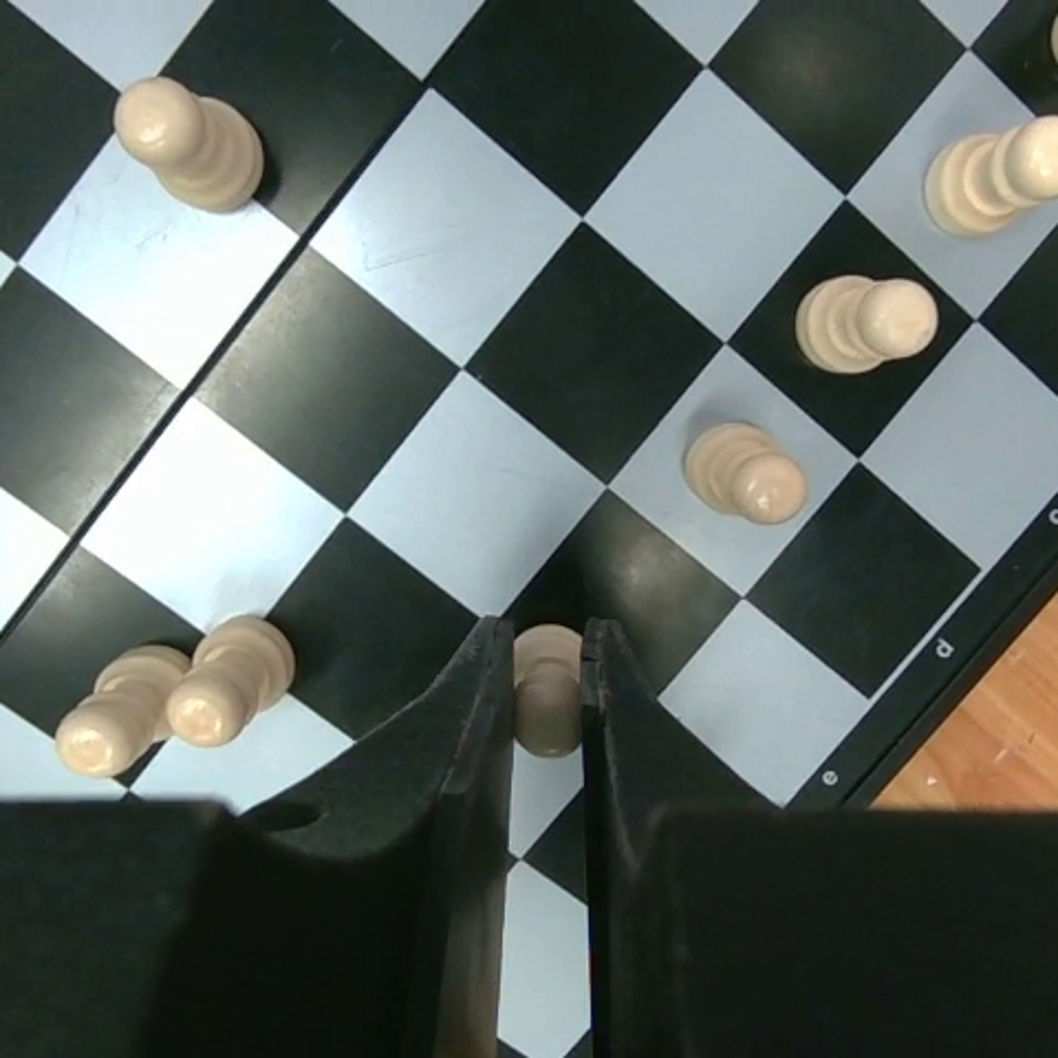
<question>Estimate the distance between the camera and the cream turned-wood pawn @ (188, 133). Tell me briefly.</question>
<answer>Maybe 4.9 inches.</answer>
<question>How far are the cream turned-wood pawn @ (188, 133) and the board @ (322, 408) from each other? Tell me briefly.</question>
<answer>1.9 inches or so.</answer>
<question>Give the true size of the cream turned-wood pawn @ (188, 133) along its longest axis. Answer in a sentence.</question>
<answer>It comes to about 0.9 inches.</answer>
<question>How far is the board from where the picture was taken? Tell me briefly.</question>
<answer>Close to 6.2 inches.</answer>
